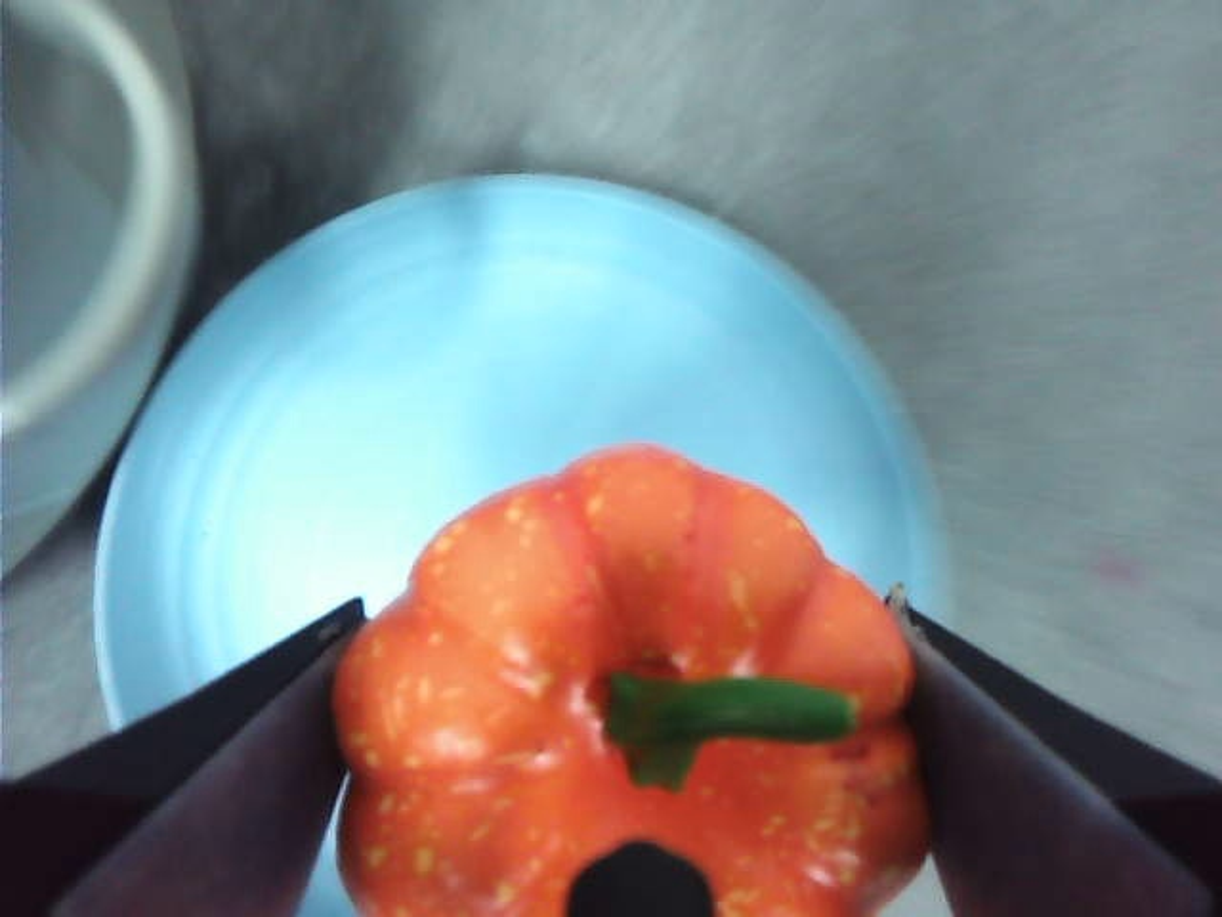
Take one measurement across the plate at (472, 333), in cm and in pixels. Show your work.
Actual size ≈ 18.6 cm
Edge pixels: (117, 474), (881, 377)
Size in the image = √((881 - 117)² + (474 - 377)²) = 770 px
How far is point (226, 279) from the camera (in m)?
0.226
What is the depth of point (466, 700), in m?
0.093
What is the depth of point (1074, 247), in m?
0.259
